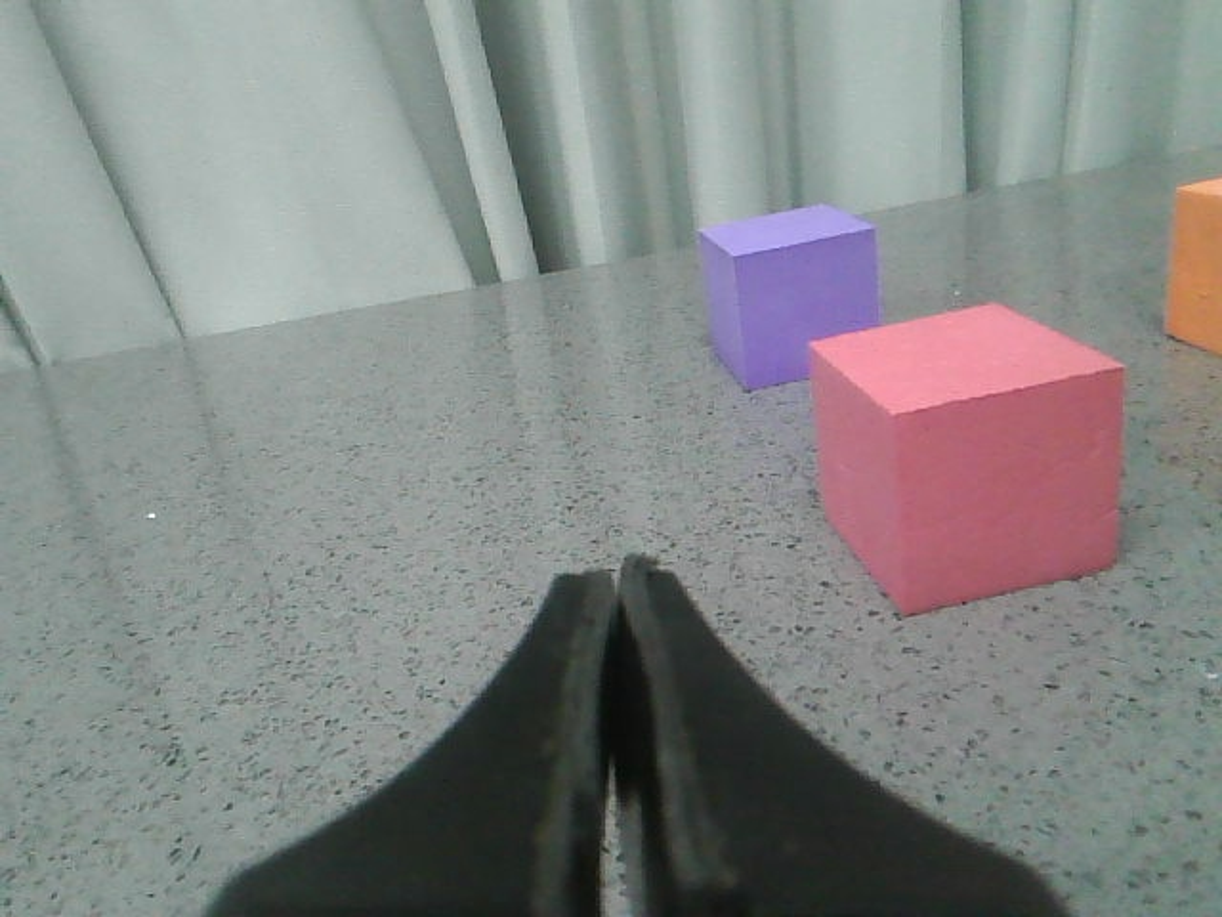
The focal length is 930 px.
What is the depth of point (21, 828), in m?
0.23
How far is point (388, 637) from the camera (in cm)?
27.4
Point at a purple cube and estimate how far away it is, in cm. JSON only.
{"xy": [791, 277], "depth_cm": 38.1}
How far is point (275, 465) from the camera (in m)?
0.41
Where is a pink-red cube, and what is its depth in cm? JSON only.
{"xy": [969, 425], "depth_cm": 22.6}
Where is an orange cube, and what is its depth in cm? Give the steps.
Position in the image: (1194, 285)
Endpoints: (1193, 184), (1193, 342)
Size in the image = 342 - 184 = 158 px
Physical size ~ 6.1 cm
Distance from the camera = focal length * physical size / size in the image = 930 * 6.1 / 158 = 35.9 cm
